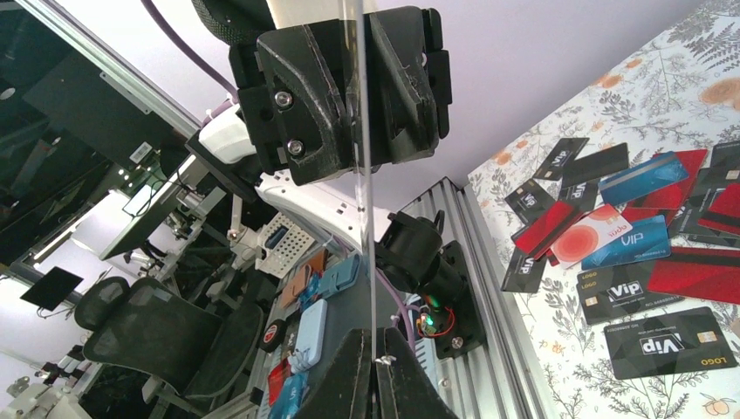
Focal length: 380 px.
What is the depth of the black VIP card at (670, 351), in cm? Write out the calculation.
Physical size ≈ 4.9 cm
Endpoints: (664, 315), (675, 373)
Size in the image = √((675 − 664)² + (373 − 315)²) = 59 px
Distance from the camera = focal length × physical size / size in the image = 380 × 4.9 / 59 = 31.6 cm
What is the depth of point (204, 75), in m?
0.70
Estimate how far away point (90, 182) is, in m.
3.35
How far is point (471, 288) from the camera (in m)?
0.53
